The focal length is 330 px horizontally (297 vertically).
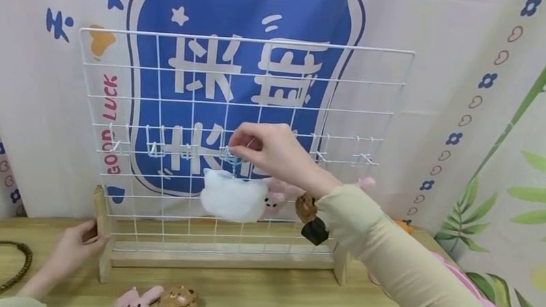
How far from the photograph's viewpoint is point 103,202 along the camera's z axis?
0.52 metres

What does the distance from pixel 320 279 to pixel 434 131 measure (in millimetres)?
405

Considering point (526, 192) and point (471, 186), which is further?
point (471, 186)

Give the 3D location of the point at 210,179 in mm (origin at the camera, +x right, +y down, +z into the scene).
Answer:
(-94, 43, 490)

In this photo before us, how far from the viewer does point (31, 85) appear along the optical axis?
1.704ft

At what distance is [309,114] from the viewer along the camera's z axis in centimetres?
65.1

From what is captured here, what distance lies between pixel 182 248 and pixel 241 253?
0.380 feet

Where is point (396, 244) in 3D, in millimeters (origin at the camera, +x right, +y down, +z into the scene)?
(126, 104, 363)

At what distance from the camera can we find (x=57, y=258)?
1.448ft

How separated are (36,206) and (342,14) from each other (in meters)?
0.74

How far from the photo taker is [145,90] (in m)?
0.56

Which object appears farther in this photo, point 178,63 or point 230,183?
point 178,63

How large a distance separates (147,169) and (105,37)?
29.5 centimetres

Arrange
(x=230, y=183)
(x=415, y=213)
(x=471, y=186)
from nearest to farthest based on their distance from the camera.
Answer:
(x=230, y=183) < (x=471, y=186) < (x=415, y=213)

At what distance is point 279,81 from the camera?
0.57 metres

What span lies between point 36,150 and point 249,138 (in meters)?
0.45

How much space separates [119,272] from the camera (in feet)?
1.92

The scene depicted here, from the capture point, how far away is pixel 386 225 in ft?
1.23

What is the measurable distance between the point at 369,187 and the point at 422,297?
0.25 m

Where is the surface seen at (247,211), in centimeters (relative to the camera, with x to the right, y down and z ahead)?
(-3.9, 9.6, 48.6)

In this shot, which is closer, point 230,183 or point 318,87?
point 230,183

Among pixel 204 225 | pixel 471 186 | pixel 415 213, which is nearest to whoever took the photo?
pixel 204 225

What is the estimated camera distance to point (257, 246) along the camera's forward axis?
65.3 centimetres
